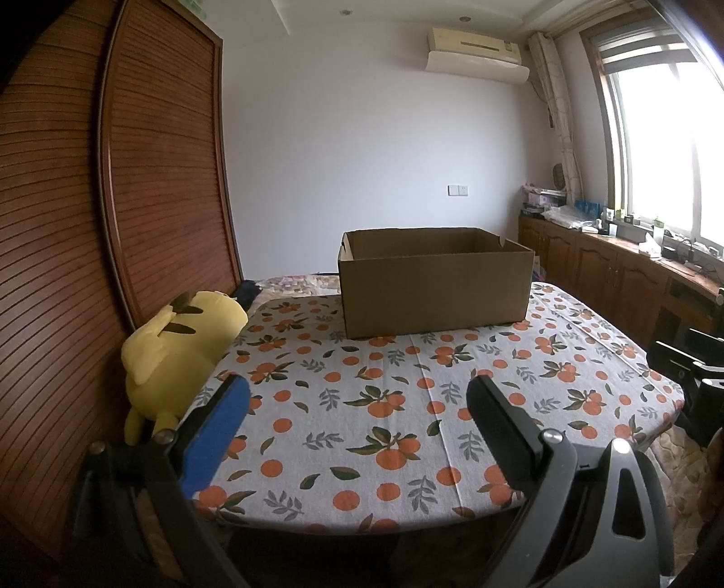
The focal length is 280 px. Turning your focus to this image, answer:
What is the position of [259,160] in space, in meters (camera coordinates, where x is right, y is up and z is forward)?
(-0.806, 1.122, 1.933)

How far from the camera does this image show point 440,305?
1.312 ft

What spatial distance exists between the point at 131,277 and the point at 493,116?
8.436ft

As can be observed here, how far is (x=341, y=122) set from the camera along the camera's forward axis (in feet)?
5.99

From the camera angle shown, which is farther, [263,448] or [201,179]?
[201,179]

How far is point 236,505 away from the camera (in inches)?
6.60

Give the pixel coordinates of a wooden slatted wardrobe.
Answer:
(113,226)

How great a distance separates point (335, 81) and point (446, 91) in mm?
893

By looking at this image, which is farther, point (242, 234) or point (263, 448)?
point (242, 234)

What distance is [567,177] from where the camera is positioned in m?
1.57

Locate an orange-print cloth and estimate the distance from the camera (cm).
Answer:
(407,398), 29.3 cm

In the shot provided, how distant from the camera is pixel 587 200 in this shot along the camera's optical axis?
1.50 metres

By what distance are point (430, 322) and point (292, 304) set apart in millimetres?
288

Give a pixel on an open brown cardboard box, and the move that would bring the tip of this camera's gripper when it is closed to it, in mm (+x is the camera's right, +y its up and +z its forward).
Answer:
(434,289), offset (108, 50, 257)

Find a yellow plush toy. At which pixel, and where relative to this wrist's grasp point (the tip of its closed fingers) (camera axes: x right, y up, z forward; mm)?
(176, 348), offset (-407, -73, 386)

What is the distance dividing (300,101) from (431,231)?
1.93 meters

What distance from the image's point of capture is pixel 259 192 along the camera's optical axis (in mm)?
2040

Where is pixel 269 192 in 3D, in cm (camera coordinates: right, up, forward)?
(-72.0, 86.9, 204.3)

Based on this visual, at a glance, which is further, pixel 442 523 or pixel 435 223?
pixel 435 223

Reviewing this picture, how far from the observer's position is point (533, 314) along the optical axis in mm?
436

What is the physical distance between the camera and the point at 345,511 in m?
0.17
